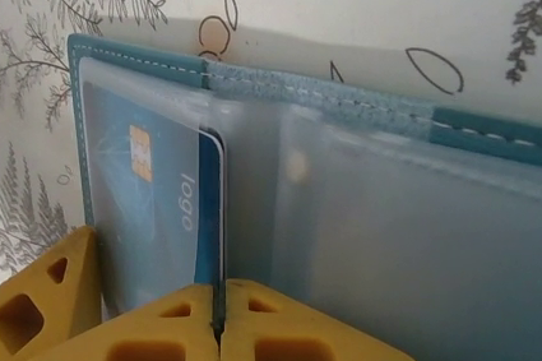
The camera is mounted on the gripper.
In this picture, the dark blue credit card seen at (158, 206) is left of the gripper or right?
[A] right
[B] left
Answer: [B]
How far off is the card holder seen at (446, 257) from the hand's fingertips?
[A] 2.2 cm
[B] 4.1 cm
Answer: [B]
